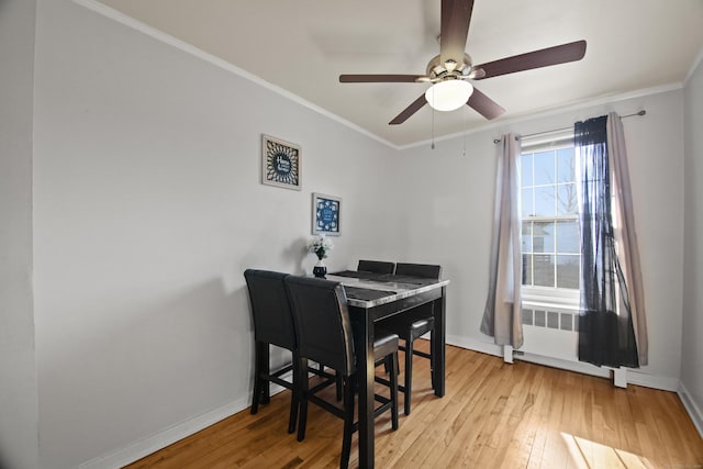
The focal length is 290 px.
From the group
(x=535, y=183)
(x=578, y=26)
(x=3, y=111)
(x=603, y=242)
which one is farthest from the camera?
(x=535, y=183)

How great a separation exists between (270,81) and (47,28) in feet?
4.24

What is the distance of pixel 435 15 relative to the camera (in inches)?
63.9

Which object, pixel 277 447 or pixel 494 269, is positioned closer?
pixel 277 447

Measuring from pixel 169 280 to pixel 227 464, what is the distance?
112 cm

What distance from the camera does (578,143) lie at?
2689mm

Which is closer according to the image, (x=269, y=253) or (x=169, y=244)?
(x=169, y=244)

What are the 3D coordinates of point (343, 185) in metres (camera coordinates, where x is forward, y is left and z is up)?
(3.19, 0.09, 0.55)

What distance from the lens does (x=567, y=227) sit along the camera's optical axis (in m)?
2.88

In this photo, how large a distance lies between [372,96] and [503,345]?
112 inches

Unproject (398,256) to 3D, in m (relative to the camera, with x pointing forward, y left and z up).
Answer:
(3.96, -0.65, -0.30)

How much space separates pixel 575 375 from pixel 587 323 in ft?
1.79

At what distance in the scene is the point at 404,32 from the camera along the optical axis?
1.77m

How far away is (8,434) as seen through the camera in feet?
4.56

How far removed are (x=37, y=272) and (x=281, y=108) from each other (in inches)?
76.4

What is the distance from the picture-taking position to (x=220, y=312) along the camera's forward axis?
2041 millimetres

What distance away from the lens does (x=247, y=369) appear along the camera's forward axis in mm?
2195

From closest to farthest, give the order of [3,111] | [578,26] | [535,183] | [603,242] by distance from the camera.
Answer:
[3,111] → [578,26] → [603,242] → [535,183]

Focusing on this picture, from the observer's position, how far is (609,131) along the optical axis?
254 centimetres

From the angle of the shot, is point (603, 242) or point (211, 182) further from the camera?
point (603, 242)

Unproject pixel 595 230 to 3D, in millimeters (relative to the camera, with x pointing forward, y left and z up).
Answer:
(2537, -2173, 39)

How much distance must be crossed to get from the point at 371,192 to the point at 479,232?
4.50ft

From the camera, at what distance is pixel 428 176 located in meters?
3.74
